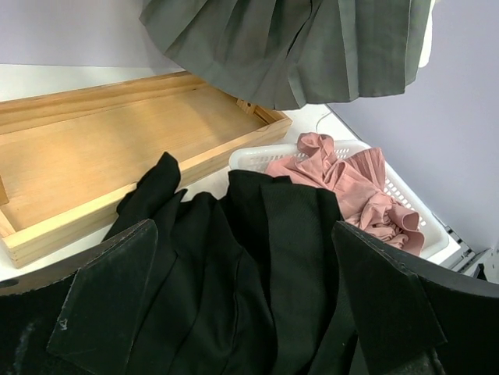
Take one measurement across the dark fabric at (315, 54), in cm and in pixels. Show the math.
True span ≈ 45.3 cm
Edge pixels: (165, 54), (419, 54)
Span in the image = 419 − 165 = 254 px
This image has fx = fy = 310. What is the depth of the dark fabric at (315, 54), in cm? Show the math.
Depth = focal length × true span / span in the image = 310 × 45.3 / 254 = 55.3 cm
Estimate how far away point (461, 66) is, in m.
0.72
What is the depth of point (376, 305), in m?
0.10
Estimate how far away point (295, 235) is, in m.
0.36
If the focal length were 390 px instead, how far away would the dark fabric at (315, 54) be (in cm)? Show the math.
Depth = focal length × true span / span in the image = 390 × 45.3 / 254 = 69.6 cm
